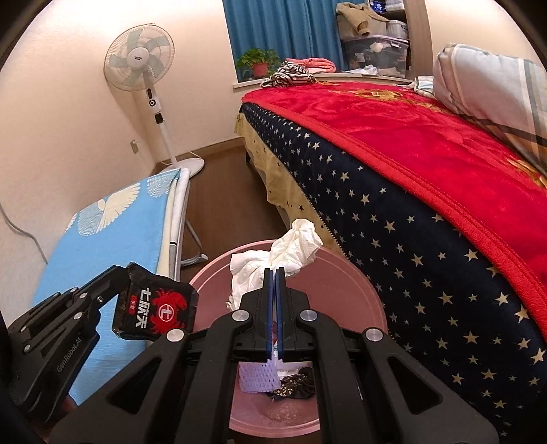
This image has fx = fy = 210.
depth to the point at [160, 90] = 110.0 cm
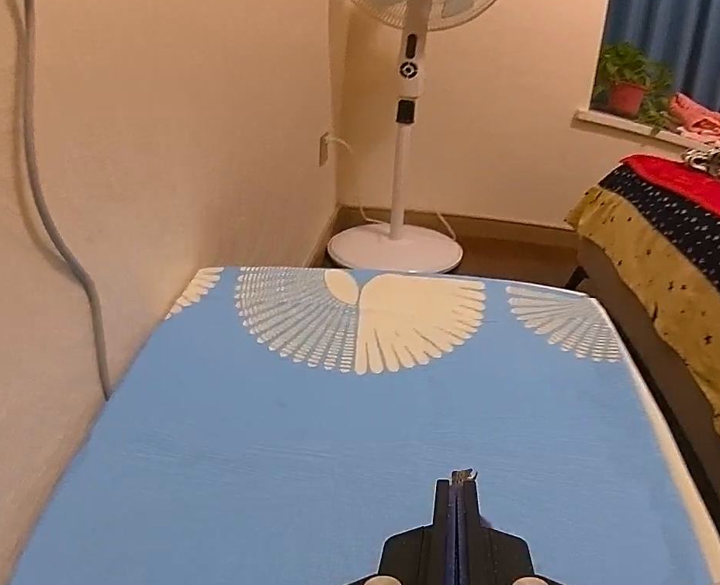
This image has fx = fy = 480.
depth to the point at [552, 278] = 135.2 cm
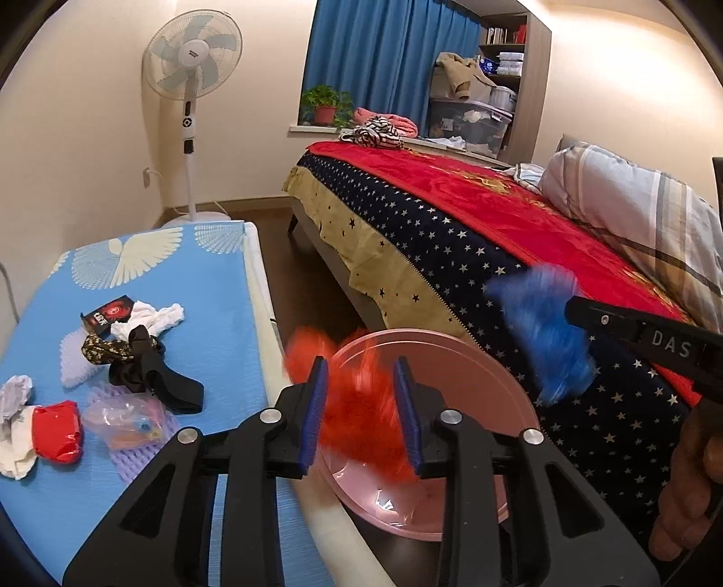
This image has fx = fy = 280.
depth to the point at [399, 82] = 187.4 cm
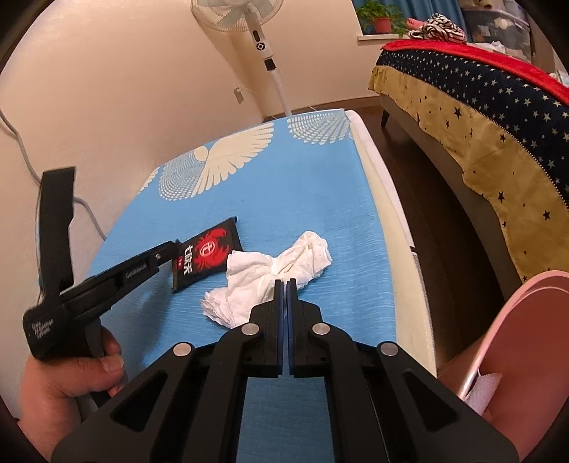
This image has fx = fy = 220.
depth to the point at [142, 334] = 16.3 cm
